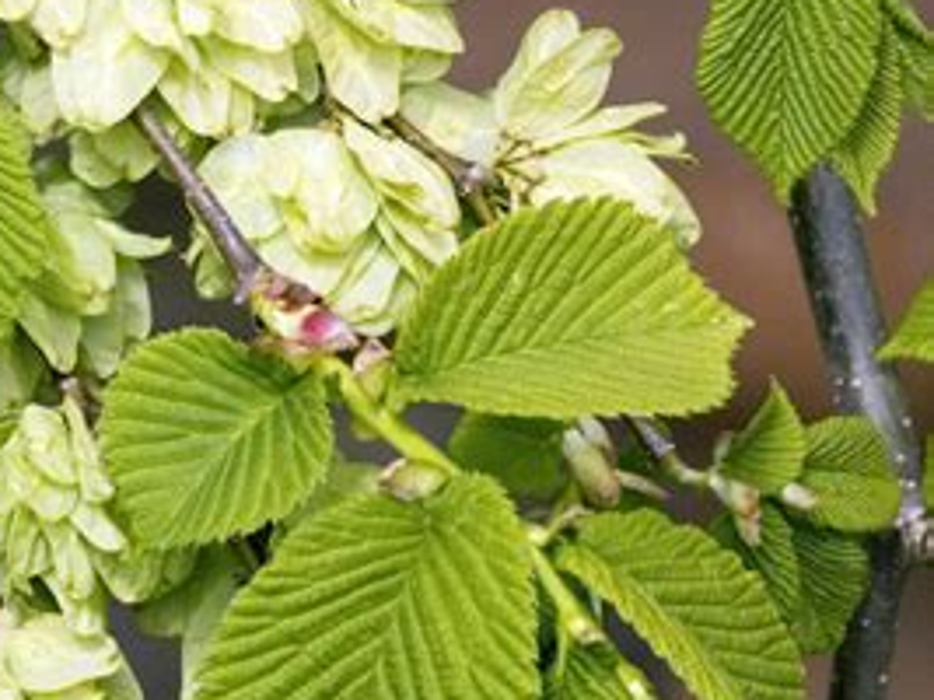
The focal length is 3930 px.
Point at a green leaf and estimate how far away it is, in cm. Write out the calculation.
Pixel: (568, 320)
Edge pixels: (404, 327), (743, 320)
Size in the image = √((743 − 404)² + (327 − 320)²) = 339 px
Real size ≈ 4.1 cm
Distance = focal length × real size / size in the image = 3930 × 4.1 / 339 = 47.5 cm
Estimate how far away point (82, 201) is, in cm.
52.6
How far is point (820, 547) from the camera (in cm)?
55.8
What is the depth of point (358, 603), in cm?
46.0
